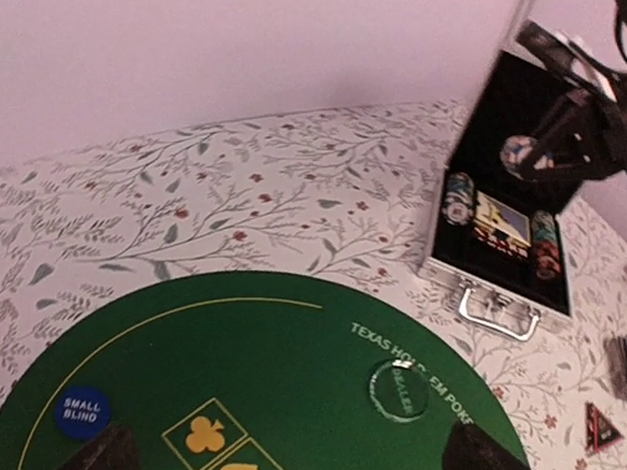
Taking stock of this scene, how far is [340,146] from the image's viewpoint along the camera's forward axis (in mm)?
637

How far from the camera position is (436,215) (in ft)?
1.70

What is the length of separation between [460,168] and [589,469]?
1.453ft

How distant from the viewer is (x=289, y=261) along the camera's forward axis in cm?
45.6

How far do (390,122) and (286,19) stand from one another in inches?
10.86

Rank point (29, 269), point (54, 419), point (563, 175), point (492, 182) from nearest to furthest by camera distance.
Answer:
point (54, 419) < point (563, 175) < point (29, 269) < point (492, 182)

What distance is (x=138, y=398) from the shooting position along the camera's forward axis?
31.0cm

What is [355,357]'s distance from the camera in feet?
1.27

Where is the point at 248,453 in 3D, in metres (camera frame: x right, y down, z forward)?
(-0.049, 0.173, 0.302)

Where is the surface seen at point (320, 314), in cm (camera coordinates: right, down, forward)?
(0.8, 7.8, 41.3)

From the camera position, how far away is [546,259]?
0.50 meters

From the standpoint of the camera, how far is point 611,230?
676mm

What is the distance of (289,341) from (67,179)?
0.34m

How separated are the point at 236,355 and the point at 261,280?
0.09 m

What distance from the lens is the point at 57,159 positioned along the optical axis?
48.8 centimetres

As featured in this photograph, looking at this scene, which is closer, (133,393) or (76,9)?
(133,393)

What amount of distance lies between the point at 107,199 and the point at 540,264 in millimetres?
551

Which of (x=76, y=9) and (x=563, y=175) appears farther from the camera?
(x=76, y=9)

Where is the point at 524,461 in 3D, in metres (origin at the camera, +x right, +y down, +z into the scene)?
(0.206, 0.217, 0.334)

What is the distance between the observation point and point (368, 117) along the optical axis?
2.400 ft

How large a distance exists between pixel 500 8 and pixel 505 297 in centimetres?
65.3

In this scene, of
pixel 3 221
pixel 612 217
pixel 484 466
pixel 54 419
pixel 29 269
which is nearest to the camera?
pixel 484 466

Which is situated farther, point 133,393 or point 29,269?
point 29,269
